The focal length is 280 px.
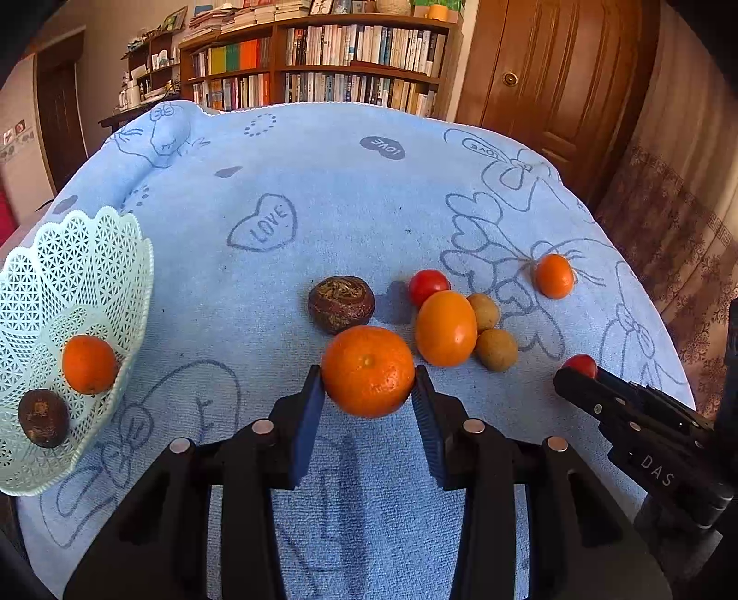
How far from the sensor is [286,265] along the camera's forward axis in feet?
0.652

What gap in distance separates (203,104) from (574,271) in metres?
2.030

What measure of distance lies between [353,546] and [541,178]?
0.502 meters

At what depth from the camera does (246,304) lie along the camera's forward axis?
0.173 m

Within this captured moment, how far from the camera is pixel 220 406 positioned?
0.424 ft

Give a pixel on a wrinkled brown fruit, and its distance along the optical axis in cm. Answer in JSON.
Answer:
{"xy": [341, 310], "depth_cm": 15.9}

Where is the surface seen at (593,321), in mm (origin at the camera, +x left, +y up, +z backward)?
(-213, -18, -204)

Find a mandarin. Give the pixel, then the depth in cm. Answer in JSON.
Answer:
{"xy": [367, 371], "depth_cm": 10.2}

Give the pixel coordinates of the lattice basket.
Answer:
(78, 258)

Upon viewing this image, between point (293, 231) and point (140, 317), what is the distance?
0.143m

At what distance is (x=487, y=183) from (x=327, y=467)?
0.362 metres

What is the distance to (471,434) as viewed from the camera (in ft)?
0.236

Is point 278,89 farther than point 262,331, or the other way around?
point 278,89

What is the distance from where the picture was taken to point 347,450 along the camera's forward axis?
0.126 m

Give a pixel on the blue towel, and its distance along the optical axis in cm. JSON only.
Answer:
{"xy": [323, 194], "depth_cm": 26.2}

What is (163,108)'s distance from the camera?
0.837 feet

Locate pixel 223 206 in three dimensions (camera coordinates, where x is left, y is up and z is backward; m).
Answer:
(0.134, 0.090, -0.232)

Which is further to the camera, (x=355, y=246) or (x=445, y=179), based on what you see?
(x=445, y=179)

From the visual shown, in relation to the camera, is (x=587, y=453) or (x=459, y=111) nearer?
(x=587, y=453)

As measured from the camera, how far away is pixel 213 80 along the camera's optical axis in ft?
3.701

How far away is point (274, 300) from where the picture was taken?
17.9 centimetres
